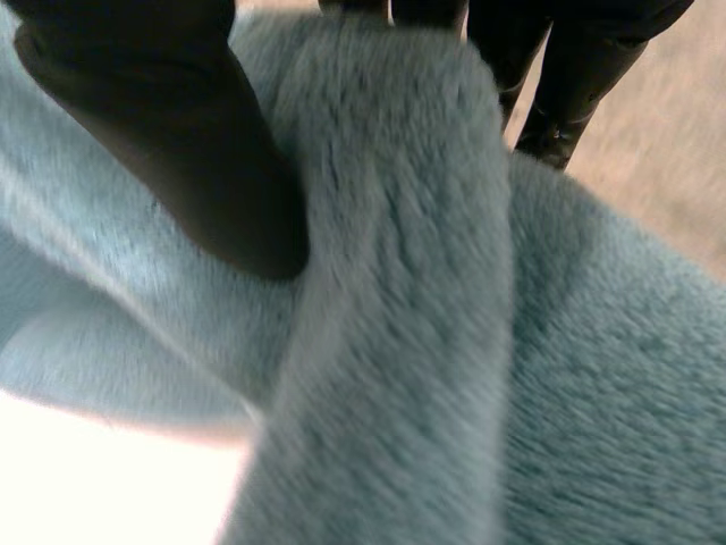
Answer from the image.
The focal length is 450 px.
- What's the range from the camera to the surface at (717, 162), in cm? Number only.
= 48
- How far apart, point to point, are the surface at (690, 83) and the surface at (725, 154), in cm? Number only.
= 9
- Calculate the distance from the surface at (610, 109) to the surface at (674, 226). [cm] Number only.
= 16
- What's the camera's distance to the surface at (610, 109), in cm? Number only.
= 53
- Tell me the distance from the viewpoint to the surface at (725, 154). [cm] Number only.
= 48
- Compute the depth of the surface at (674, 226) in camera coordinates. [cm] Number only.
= 52
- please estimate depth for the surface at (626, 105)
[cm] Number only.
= 52
